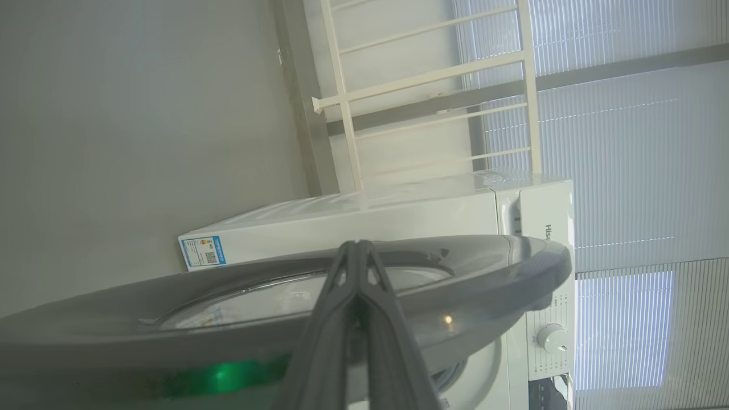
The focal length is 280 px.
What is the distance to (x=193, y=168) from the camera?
661 millimetres

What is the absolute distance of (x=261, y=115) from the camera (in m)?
0.94

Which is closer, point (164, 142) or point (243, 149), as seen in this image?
point (164, 142)

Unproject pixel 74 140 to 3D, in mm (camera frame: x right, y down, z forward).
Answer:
(-473, -98, 438)

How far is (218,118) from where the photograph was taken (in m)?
0.76

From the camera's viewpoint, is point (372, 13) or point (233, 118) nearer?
point (233, 118)

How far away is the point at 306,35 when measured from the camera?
3.854ft

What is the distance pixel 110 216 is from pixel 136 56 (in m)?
0.34

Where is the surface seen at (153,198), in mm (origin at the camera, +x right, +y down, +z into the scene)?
(-426, -3, 557)

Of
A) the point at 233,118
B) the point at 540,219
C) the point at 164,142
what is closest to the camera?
the point at 540,219

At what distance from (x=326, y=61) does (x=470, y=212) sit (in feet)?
3.41

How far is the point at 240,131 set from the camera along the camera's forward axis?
0.82 meters

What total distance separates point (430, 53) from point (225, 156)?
88.5cm

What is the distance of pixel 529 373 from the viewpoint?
506 mm

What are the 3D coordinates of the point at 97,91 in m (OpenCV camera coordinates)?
(-0.476, -0.195, 0.479)

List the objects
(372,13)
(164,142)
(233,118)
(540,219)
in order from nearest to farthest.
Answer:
(540,219) < (164,142) < (233,118) < (372,13)

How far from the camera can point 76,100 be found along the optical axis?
0.45 metres

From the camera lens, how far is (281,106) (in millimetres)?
1068

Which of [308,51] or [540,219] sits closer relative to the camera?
[540,219]

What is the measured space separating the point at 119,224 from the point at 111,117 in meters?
0.20

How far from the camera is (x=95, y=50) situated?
1.580ft

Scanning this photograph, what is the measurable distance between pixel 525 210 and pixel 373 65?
95.8cm

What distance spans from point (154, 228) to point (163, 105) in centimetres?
27.0
